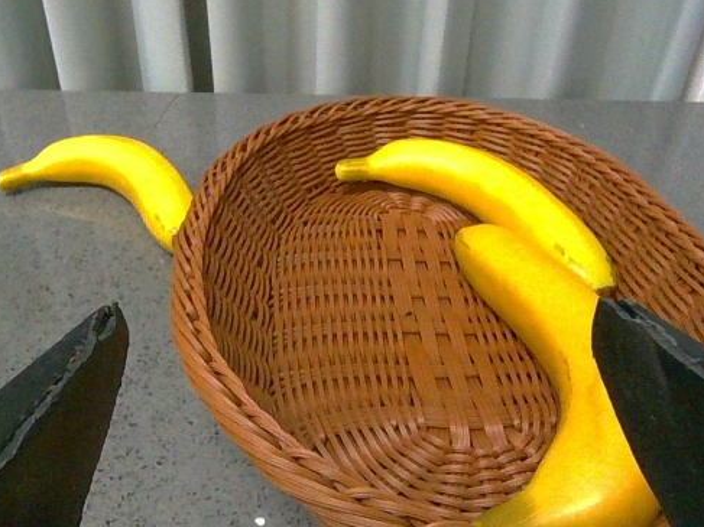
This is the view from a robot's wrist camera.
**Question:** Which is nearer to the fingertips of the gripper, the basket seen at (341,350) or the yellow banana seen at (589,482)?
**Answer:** Closer one's the yellow banana.

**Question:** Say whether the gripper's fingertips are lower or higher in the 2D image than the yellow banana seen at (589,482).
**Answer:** In the 2D image, the gripper's fingertips appear higher than the yellow banana seen at (589,482).

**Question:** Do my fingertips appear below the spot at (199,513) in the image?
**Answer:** No.

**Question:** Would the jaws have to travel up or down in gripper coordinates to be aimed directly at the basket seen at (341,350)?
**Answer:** Move down.

